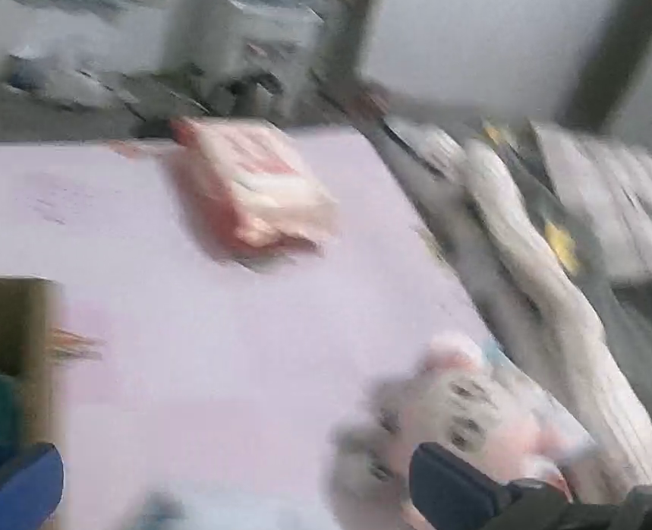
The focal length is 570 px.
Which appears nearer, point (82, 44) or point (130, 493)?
point (130, 493)

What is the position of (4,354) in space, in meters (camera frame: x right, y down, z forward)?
(-0.196, 0.053, 0.306)

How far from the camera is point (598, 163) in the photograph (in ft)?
2.429

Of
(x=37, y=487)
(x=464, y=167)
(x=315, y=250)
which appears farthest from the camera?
(x=464, y=167)

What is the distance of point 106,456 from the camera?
1.104 feet

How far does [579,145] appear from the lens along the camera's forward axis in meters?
0.769

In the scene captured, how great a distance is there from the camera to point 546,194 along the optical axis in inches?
24.50

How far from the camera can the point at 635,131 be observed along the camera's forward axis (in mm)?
2592

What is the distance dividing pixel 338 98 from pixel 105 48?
74.1 centimetres

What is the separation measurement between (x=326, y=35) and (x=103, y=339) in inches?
57.44

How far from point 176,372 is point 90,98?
50.13 inches

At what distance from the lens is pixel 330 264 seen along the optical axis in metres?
0.545

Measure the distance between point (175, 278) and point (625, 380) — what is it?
439 millimetres

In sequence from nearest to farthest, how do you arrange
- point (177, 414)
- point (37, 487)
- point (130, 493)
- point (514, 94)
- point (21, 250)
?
point (37, 487)
point (130, 493)
point (177, 414)
point (21, 250)
point (514, 94)

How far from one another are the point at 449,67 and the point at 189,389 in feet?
6.267

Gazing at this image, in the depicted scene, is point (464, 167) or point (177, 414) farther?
point (464, 167)

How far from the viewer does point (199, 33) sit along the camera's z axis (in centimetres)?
159.9

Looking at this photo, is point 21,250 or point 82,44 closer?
point 21,250

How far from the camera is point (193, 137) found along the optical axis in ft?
1.850

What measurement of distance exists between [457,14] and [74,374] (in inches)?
74.91

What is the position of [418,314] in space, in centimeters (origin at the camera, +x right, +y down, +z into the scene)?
(8.7, 4.5, 52.8)

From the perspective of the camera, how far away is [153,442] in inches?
14.07

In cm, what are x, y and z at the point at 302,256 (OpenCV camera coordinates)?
(-2.2, -0.8, 54.1)
